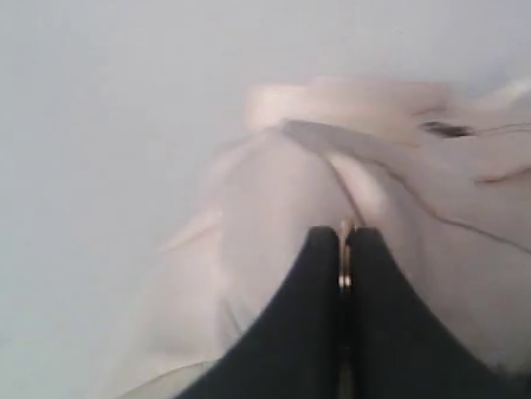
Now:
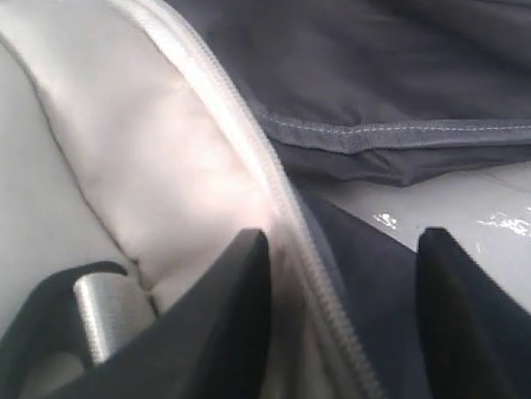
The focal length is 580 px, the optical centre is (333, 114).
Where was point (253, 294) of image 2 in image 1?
on the gripper
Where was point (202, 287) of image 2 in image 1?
on the gripper
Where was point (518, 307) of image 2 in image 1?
on the gripper
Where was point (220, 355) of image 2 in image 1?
on the gripper
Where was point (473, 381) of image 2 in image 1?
on the gripper
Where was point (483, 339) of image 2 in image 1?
on the gripper
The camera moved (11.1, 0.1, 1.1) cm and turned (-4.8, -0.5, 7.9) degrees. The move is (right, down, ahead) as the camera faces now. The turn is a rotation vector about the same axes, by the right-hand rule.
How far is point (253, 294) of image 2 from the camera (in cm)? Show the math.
In image 1: it moves with the camera, so can't triangulate
Depth by eye ≈ 10.0 cm
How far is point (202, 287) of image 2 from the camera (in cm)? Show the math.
In image 1: it moves with the camera, so can't triangulate
Depth by eye ≈ 9.1 cm
